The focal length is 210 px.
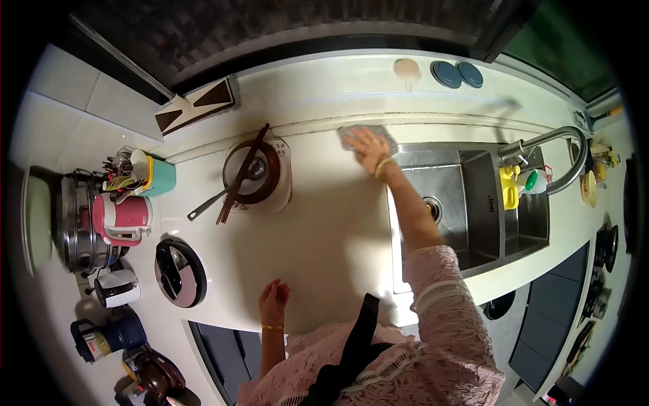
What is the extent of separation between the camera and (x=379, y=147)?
20.02 inches

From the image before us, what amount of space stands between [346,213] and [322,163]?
14.9cm

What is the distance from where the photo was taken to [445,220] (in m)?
0.73

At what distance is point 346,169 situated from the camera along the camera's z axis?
537 millimetres

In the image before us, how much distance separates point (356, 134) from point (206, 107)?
0.40m

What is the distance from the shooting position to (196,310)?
1.931 feet

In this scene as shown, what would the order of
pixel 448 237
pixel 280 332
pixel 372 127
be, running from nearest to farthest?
pixel 280 332
pixel 372 127
pixel 448 237

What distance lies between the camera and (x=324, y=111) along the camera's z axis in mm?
496

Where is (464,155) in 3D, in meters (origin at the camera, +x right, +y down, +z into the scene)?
(0.535, -0.188, 0.639)

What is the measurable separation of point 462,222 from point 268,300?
0.77 metres

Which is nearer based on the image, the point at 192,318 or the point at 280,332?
the point at 280,332

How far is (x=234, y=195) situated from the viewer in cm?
44.3

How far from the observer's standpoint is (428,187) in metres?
0.74

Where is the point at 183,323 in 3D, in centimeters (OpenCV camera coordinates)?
(-56.1, 47.7, 60.0)

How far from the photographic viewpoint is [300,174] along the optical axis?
0.55 metres

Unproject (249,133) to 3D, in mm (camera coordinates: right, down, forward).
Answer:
(-221, -213, 572)

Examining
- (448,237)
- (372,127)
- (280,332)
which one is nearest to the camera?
(280,332)

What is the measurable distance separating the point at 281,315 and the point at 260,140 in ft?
1.36

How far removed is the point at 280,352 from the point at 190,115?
619 mm

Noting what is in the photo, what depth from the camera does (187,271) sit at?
21.14 inches

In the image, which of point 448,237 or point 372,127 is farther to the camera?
point 448,237

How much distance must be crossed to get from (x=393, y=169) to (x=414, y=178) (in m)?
0.37
